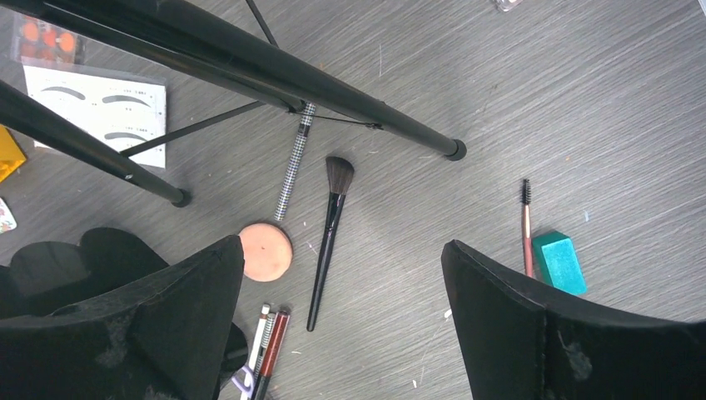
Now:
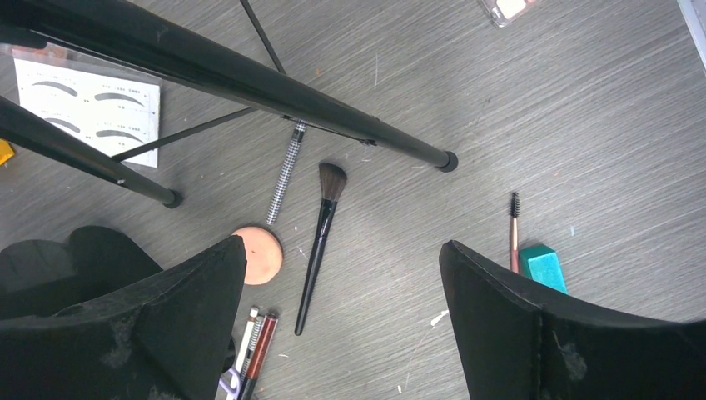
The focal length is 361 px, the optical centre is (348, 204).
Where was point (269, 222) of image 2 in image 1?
[278, 218]
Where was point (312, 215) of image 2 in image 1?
[321, 209]
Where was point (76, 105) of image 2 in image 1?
[84, 108]
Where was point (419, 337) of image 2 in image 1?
[432, 329]
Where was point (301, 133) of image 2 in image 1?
[307, 127]
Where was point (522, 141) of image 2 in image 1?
[531, 126]
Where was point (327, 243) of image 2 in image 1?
[337, 238]
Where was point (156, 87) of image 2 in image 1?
[162, 88]
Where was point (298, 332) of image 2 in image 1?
[310, 329]
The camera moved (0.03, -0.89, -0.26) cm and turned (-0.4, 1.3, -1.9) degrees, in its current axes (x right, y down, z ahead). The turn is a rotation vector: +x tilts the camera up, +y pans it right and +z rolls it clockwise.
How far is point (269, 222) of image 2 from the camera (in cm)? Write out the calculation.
In image 1: (278, 218)
Lens distortion: small
Without the rotation = (278, 218) rotated by (0.4, -1.3, 1.9) degrees = (269, 213)
Parallax in y = 213 - 222 = -9 px, too small to triangulate
Estimated depth ≈ 34.9 cm
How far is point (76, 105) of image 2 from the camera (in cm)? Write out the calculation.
In image 1: (84, 108)
Lens distortion: small
Without the rotation = (84, 108) rotated by (0.4, -1.3, 1.9) degrees = (74, 95)
Parallax in y = 95 - 105 = -10 px
Pixels from centre = 95 - 204 = -109 px
Depth = (focal length × move down - pixels from centre × move ahead) / parallax = (361 × (-0.89) - (-109) × (-0.26)) / (-10) = (-321.29 - 28.34) / (-10) = -349.63 / (-10) = 35.0 cm
